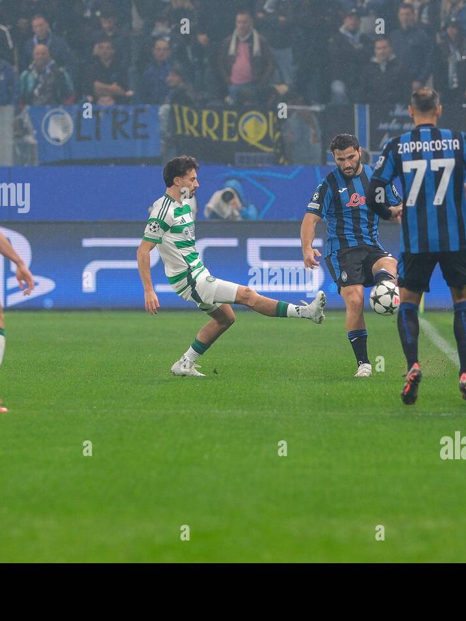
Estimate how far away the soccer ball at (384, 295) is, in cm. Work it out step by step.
Edges: (384, 280), (384, 315)
Physical size ≈ 26.8 cm
Apparent size = 315 - 280 = 35 px
Focal length ≈ 1150 px
Depth = focal length · physical size / apparent size = 1150 · 26.8 / 35 = 880.6 cm
